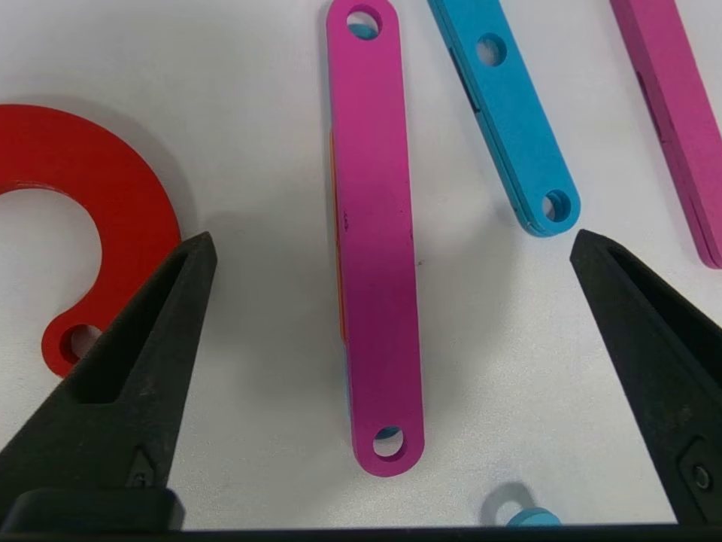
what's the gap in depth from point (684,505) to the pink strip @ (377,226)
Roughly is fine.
46 mm
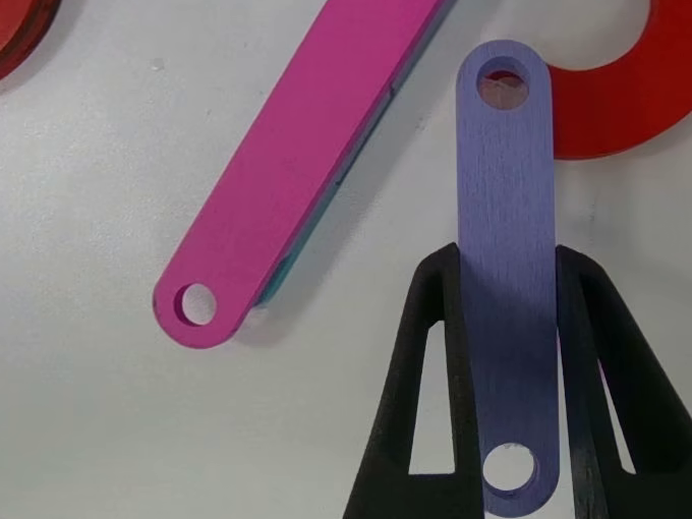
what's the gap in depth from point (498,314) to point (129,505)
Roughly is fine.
52 mm
